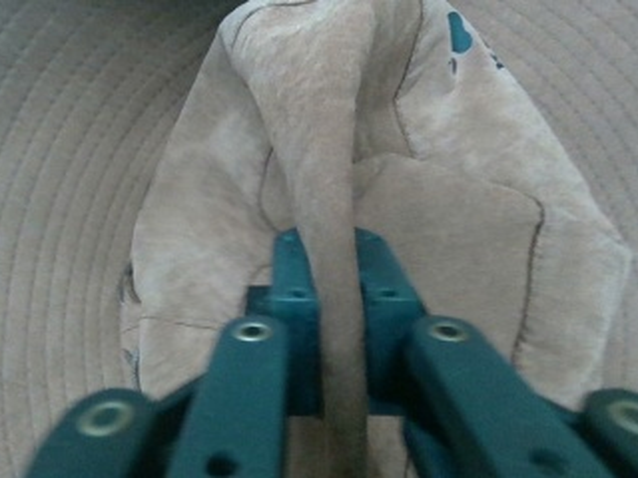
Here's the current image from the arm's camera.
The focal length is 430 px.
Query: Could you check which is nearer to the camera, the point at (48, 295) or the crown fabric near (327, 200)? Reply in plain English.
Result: In the comparison between the point at (48, 295) and the crown fabric near (327, 200), the closer to the camera is the crown fabric near (327, 200).
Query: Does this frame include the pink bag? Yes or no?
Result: No.
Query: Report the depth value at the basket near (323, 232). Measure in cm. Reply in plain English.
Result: I can't find the basket in this picture.
